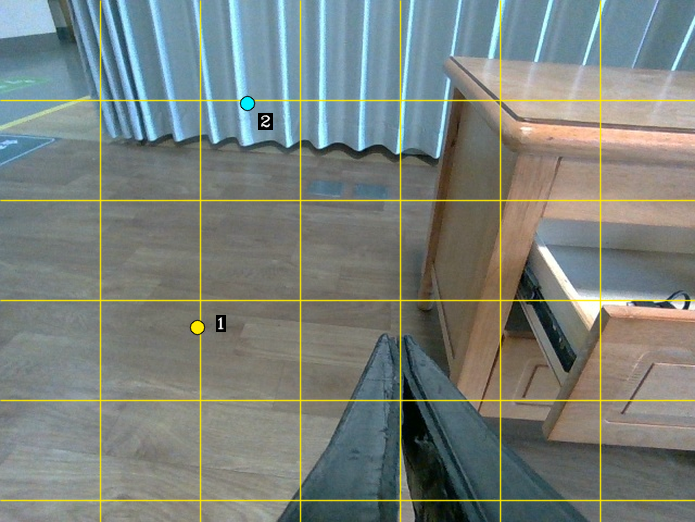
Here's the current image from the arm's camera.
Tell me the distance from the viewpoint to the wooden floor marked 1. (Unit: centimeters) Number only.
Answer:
91
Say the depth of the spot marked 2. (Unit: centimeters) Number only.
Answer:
179
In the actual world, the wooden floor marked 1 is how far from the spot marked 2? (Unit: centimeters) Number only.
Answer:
120
